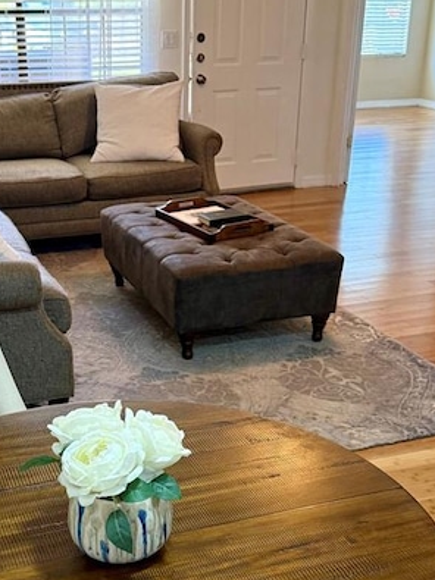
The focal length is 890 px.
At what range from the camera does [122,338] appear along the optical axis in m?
4.08

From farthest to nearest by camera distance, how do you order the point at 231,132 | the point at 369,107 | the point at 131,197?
the point at 369,107, the point at 231,132, the point at 131,197

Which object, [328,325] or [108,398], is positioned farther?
[328,325]

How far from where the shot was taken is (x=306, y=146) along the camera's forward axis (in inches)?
274

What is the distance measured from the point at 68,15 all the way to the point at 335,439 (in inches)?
159

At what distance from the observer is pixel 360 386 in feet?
12.0

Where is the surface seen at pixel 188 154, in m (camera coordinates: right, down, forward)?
(-0.18, -0.84, 5.69)

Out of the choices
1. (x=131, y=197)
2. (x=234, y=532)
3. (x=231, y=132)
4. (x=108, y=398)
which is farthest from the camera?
(x=231, y=132)

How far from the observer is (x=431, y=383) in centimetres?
369

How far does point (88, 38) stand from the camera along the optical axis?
6227mm

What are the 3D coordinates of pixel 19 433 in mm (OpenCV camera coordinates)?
(-381, 278, 1678)

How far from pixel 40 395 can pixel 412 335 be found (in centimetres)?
186

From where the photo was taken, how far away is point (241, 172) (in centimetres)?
678

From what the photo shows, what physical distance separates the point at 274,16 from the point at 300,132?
0.86 m

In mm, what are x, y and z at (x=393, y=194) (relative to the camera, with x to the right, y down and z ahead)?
(1315, -706, 6869)

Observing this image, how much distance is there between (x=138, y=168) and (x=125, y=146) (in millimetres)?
194

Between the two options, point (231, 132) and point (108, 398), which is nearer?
point (108, 398)

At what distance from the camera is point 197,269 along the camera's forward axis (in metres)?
3.74

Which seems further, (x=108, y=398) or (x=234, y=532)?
(x=108, y=398)

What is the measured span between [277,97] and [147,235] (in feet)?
9.77

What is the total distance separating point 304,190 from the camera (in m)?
6.95

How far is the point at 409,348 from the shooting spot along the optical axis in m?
4.07

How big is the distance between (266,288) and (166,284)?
0.44 metres
